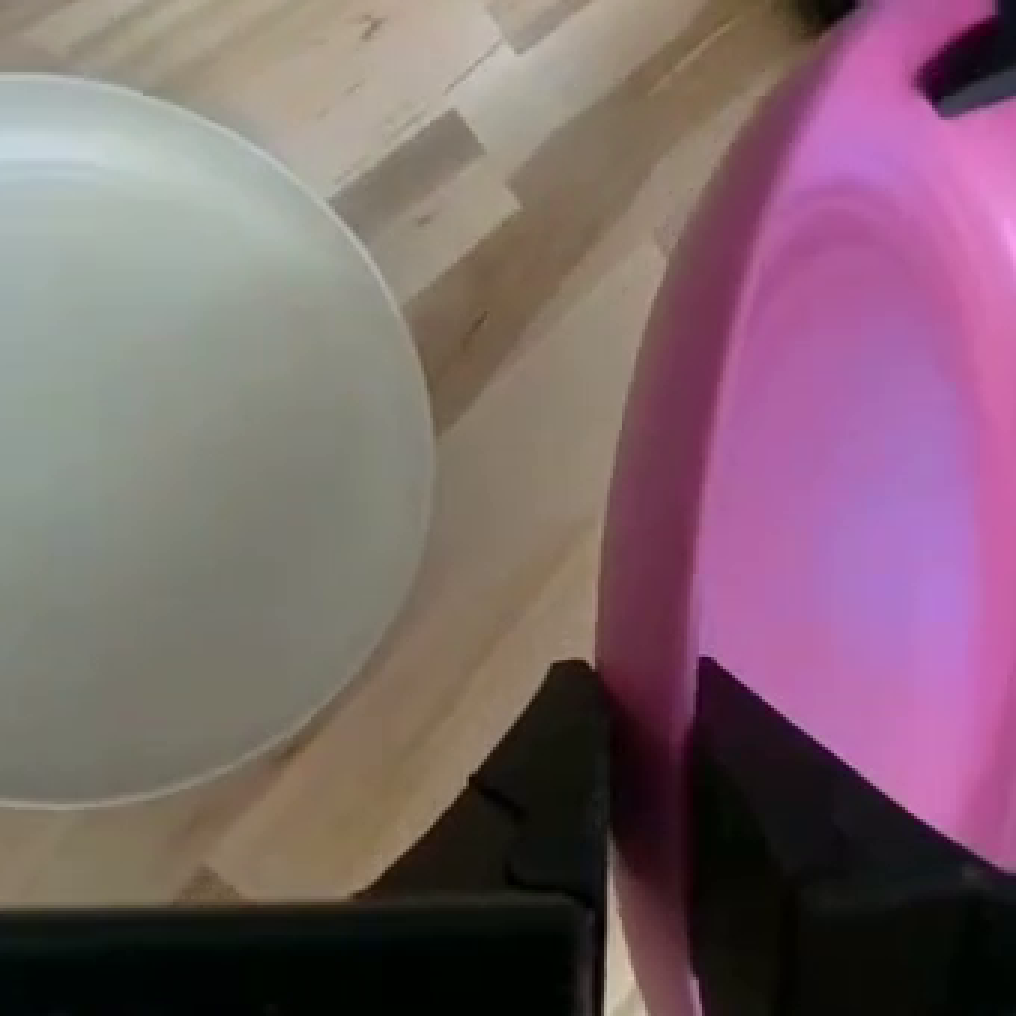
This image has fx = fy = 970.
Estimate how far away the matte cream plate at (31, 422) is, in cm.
27.4
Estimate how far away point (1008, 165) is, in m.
0.188
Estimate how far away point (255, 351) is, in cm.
32.4
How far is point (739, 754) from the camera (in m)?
0.081
